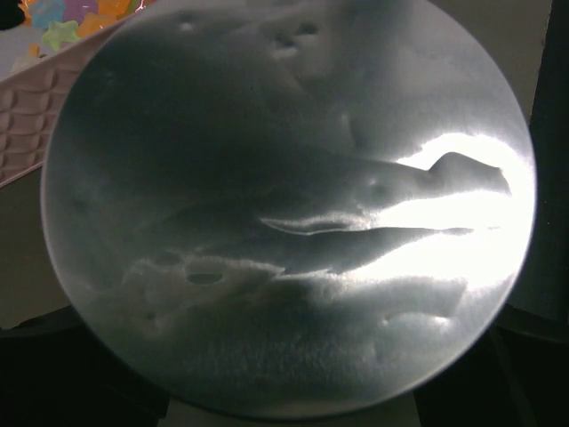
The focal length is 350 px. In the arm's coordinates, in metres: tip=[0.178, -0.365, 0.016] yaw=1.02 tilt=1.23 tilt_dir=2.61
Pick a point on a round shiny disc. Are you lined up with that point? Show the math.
Round shiny disc: at (289, 191)
Where the gripper would land, going straight down: (291, 258)
Offset right in the picture: about 0.005 m
Offset up in the picture: about -0.011 m (measured in the arm's xy plane; from this camera angle, the point appears above the landing spot)
Picture right, in the arm's axes = (cos(yaw), sin(yaw)) = (cos(1.02), sin(1.02)) = (0.523, 0.852)
Picture up, in the arm's axes = (-sin(yaw), cos(yaw)) = (-0.852, 0.523)
Move = offset right * picture right + offset up * picture up = 0.005 * (0.523, 0.852) + (-0.011) * (-0.852, 0.523) = (0.012, -0.001) m
Goal = tip + move = (0.178, -0.365) + (0.012, -0.001) = (0.190, -0.366) m
Distance to move = sqrt(0.012^2 + (-0.001)^2) = 0.012 m
Lined up (within 0.02 m)? 0.012 < 0.02, so yes
